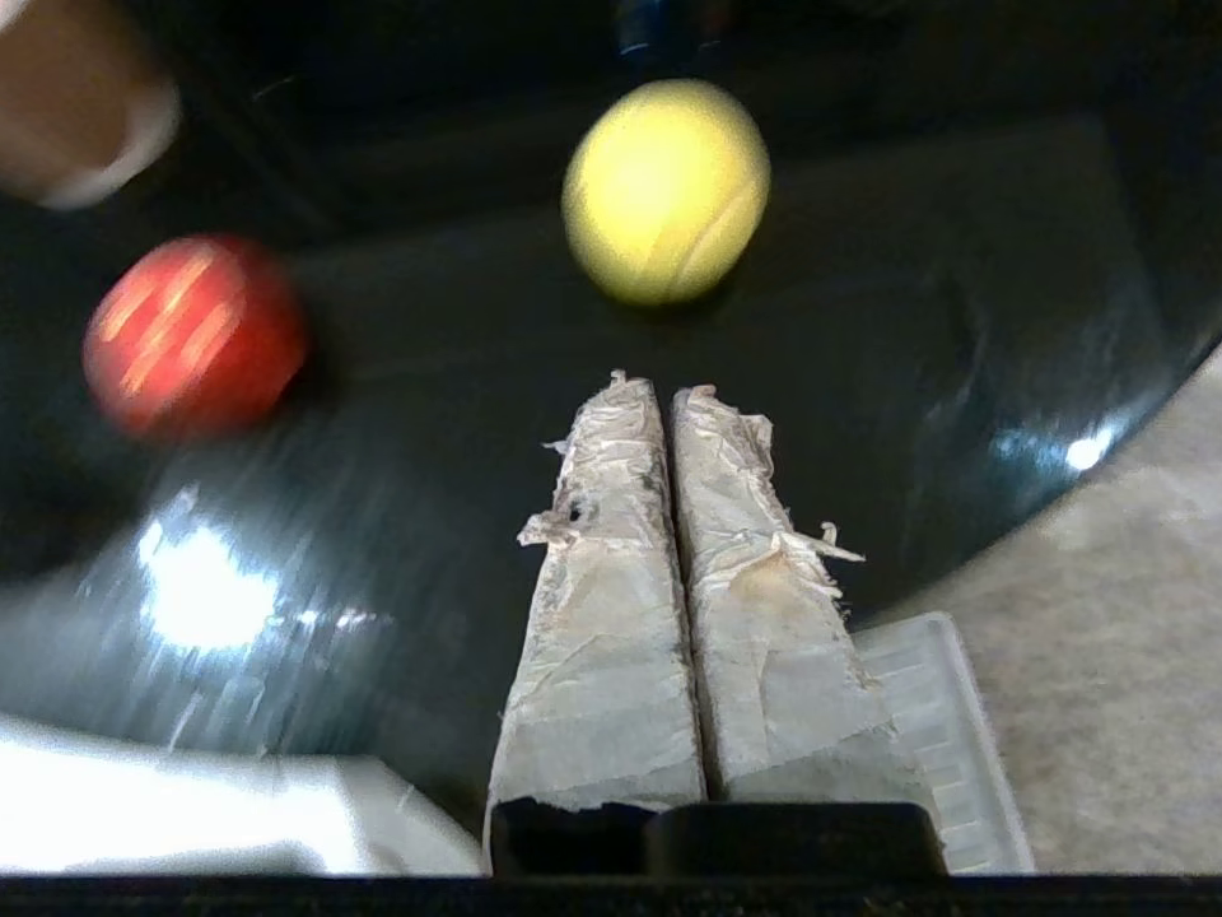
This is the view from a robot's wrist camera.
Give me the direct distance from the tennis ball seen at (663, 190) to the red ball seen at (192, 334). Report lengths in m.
0.17 metres
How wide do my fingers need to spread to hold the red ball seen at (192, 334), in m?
0.10 metres
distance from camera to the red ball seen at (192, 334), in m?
0.28 metres
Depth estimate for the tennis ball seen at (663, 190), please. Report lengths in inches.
11 inches
